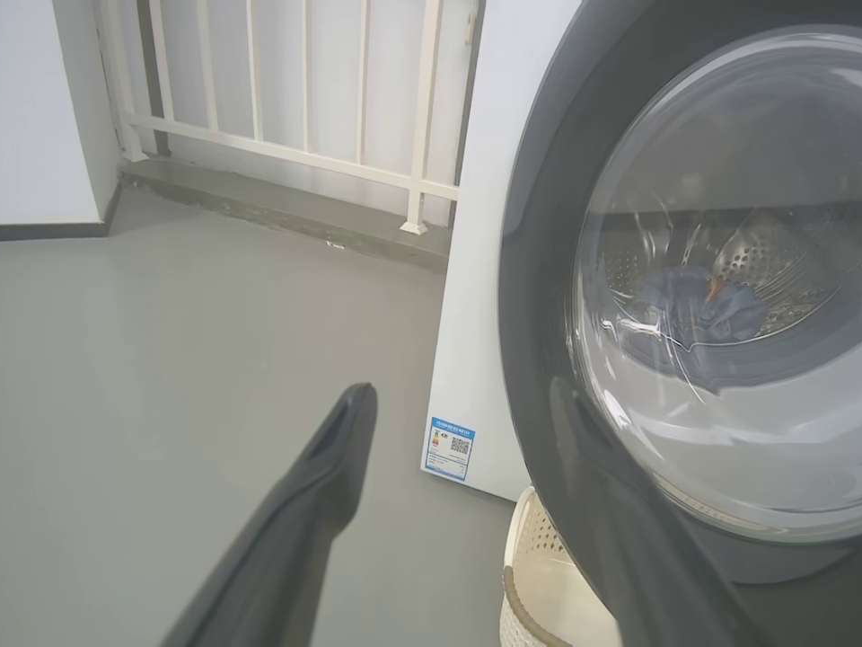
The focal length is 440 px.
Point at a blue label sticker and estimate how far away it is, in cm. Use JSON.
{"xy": [450, 447], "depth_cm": 62.0}
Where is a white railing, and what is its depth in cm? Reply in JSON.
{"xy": [306, 154], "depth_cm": 123.8}
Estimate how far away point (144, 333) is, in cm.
86.2
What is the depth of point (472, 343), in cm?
53.4
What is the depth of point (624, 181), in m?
0.43
